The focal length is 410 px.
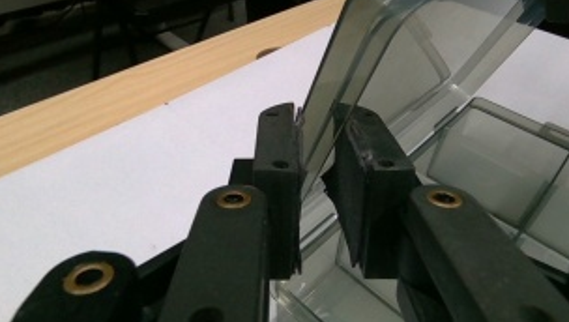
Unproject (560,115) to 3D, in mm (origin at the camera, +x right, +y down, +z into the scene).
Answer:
(231, -38, 334)

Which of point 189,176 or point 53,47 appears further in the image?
point 53,47

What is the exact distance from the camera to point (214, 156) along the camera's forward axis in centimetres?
27.9

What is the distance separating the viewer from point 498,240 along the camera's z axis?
0.06m

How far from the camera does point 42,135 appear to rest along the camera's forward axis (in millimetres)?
318

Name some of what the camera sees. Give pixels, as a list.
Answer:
- lid wall (414, 45)

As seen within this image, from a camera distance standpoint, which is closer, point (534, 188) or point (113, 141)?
point (534, 188)

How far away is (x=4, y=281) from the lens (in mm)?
207

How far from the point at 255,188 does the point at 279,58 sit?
31.2 centimetres

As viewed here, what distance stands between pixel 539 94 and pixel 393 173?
13.81 inches

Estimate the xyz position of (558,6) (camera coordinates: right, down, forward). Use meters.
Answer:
(0.142, -0.080, 0.203)

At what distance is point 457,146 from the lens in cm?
24.6

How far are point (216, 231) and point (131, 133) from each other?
0.815 feet

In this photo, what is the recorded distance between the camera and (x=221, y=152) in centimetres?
28.3

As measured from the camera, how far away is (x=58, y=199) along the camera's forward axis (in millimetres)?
247

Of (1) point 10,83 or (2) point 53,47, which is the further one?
(2) point 53,47

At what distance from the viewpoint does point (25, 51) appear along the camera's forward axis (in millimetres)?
1606

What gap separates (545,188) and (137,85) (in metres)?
0.33
